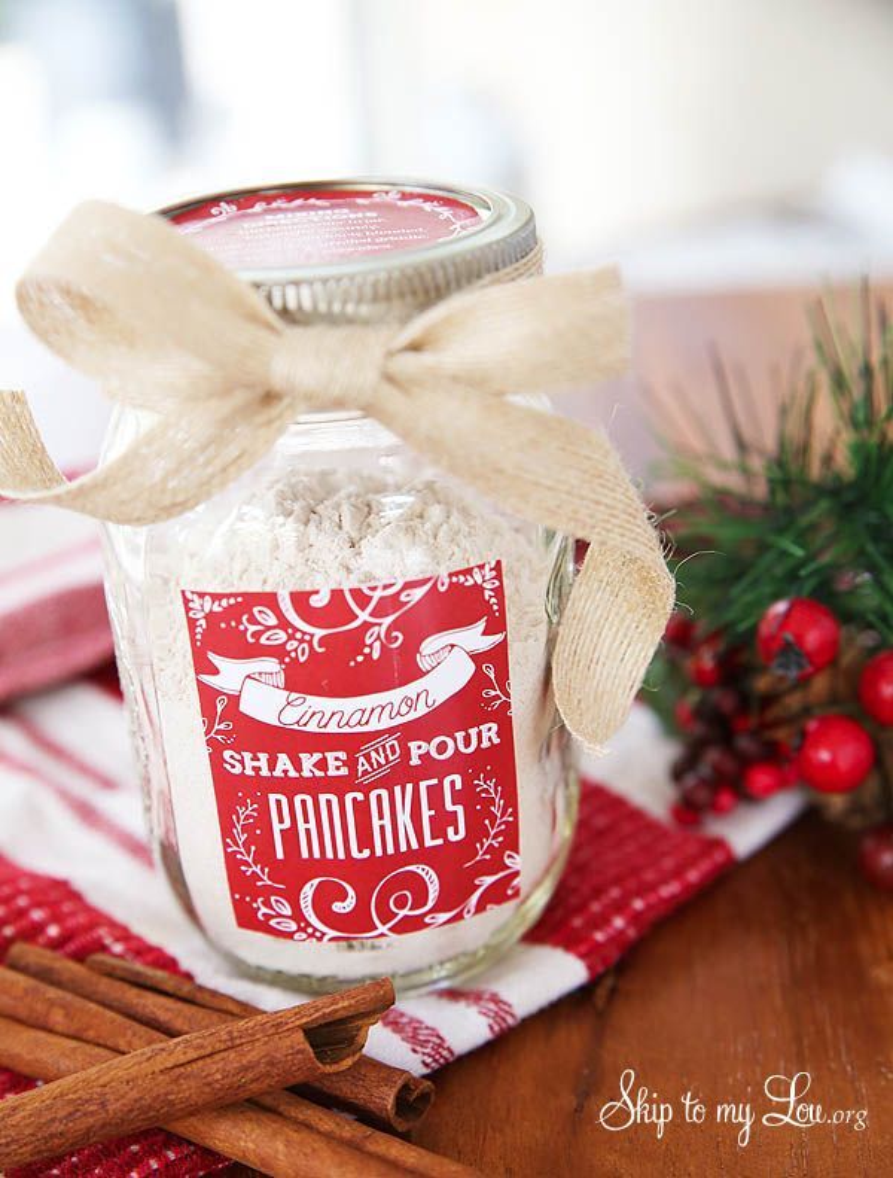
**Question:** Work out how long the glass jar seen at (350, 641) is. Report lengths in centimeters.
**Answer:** about 16.1 cm

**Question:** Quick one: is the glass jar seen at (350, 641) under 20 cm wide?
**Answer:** yes

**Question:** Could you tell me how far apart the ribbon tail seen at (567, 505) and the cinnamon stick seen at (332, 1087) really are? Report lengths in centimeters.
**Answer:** about 12.7 cm

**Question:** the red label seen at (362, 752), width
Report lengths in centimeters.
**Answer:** about 6.1 cm

